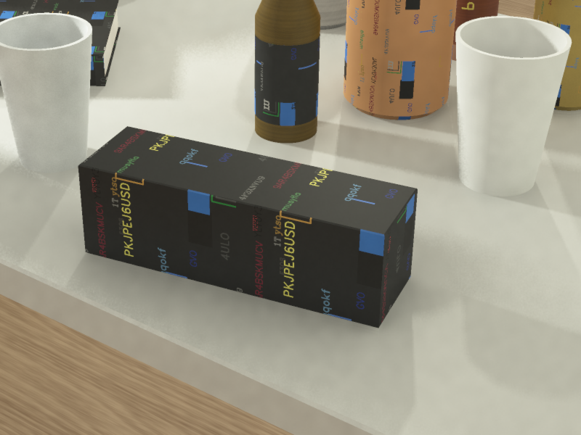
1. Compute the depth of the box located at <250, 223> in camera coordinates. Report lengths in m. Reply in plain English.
0.711 metres from the camera.
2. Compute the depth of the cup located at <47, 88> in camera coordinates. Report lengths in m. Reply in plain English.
0.828 metres from the camera.
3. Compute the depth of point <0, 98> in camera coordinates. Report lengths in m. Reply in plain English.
0.978 metres from the camera.
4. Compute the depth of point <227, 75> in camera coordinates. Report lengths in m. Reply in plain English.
1.025 metres from the camera.
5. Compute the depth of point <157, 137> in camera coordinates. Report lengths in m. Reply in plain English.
0.778 metres from the camera.
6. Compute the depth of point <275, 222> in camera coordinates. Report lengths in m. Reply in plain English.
0.703 metres from the camera.
